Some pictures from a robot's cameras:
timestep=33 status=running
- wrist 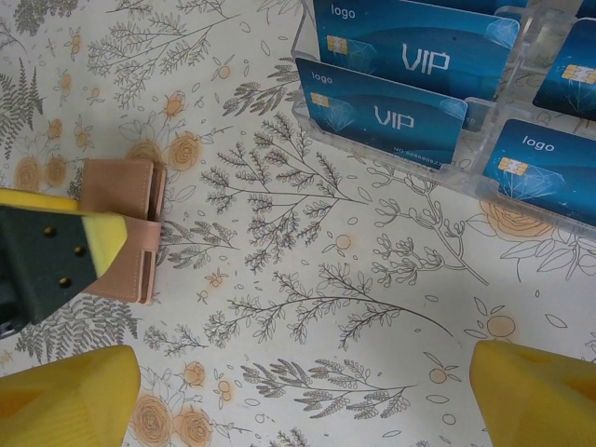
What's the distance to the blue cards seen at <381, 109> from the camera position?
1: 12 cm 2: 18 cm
2
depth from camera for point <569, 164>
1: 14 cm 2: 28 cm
1
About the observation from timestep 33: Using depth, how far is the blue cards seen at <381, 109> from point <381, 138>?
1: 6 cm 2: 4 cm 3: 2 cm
3
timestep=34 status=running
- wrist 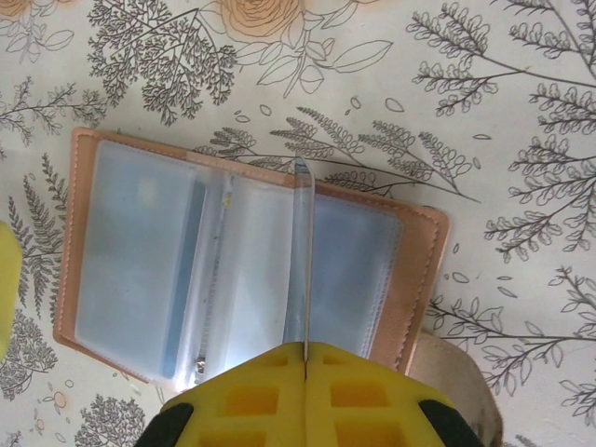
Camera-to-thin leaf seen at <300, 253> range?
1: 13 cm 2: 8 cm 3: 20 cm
1
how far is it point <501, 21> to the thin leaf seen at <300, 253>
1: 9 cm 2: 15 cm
1
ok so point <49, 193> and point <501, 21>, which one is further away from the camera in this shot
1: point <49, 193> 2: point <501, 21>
1
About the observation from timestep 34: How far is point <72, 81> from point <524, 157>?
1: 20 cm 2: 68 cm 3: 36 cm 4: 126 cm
1
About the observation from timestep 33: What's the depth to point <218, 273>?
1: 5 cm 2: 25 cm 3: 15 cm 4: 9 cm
2
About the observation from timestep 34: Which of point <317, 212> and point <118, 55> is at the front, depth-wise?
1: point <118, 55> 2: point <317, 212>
2
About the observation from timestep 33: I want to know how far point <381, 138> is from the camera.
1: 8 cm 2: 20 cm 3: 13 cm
2
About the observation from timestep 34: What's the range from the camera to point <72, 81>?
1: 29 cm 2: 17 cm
2
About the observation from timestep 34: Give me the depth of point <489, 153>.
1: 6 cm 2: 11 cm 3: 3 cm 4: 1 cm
2
